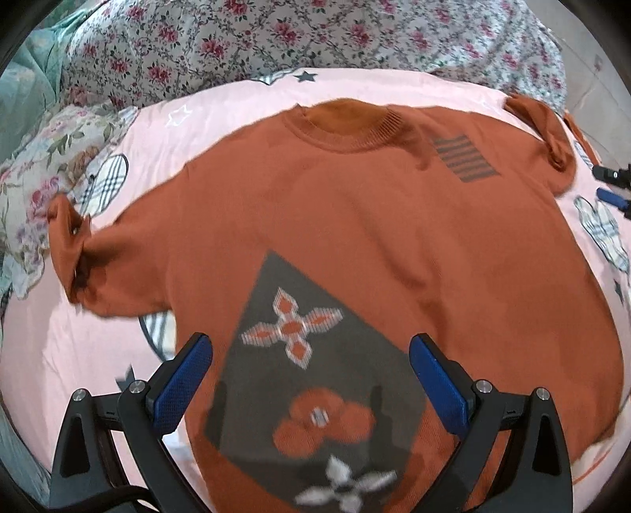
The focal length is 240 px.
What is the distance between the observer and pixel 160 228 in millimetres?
212

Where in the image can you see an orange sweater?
[355,220]

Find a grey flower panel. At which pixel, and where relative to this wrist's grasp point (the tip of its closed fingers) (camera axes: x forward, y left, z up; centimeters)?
[308,379], offset (2.0, 0.2, -4.4)

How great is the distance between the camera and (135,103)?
355 millimetres

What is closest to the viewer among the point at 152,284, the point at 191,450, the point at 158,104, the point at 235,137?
the point at 191,450

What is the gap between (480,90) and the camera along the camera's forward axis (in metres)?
0.296

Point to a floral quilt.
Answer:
[296,35]

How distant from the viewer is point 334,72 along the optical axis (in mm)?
332

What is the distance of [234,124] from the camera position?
31.1 centimetres

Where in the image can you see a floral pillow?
(43,185)

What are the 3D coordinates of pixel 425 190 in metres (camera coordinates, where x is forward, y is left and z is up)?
(0.208, -0.110, 0.070)

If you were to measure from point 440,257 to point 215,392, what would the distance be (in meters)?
0.202

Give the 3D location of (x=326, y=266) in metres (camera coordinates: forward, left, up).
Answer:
(0.180, -0.011, -0.003)

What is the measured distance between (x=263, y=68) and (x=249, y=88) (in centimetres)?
7.4

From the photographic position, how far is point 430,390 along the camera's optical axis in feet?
0.267

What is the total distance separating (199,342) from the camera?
0.100m

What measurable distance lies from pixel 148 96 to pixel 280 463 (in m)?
0.656

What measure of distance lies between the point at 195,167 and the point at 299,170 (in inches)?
5.00

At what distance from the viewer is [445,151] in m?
0.225

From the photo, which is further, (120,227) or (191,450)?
(120,227)

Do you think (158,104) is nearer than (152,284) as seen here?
No

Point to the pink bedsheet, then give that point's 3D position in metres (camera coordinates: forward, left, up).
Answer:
[221,115], at (0.328, 0.149, 0.245)
